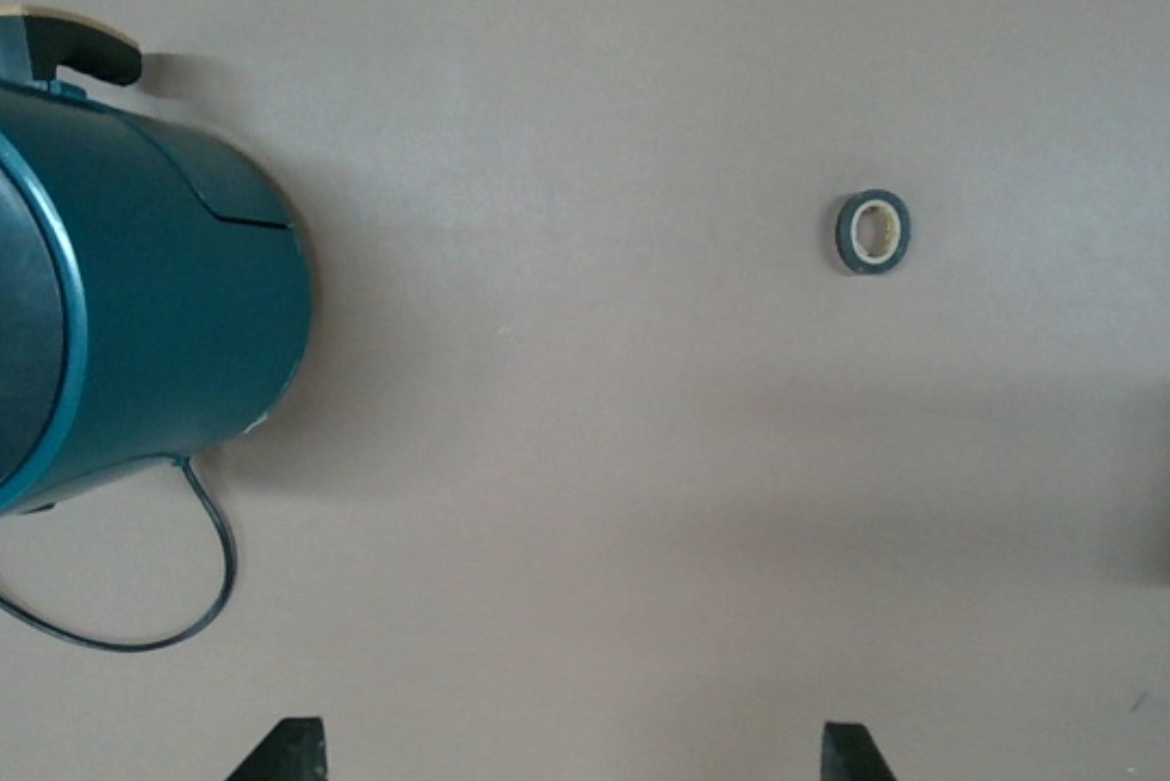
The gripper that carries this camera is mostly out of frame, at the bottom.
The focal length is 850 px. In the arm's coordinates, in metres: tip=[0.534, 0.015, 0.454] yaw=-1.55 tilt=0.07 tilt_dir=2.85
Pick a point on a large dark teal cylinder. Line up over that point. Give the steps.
Large dark teal cylinder: at (120, 279)
Going straight down, the gripper lands at: (627, 440)
Offset right in the picture: about -0.226 m
Offset up in the picture: about 0.112 m
Picture right, in the arm's axes = (cos(yaw), sin(yaw)) = (cos(-1.55), sin(-1.55)) = (0.021, -1.000)
Picture up, in the arm's axes = (-sin(yaw), cos(yaw)) = (1.000, 0.021)
Move = offset right * picture right + offset up * picture up = -0.226 * (0.021, -1.000) + 0.112 * (1.000, 0.021) = (0.107, 0.228) m
New position = tip + move = (0.534, 0.015) + (0.107, 0.228) = (0.641, 0.243) m
Distance to move = sqrt(0.107^2 + 0.228^2) = 0.252 m
Already lined up (within 0.02 m)? 0.252 >= 0.02, so no
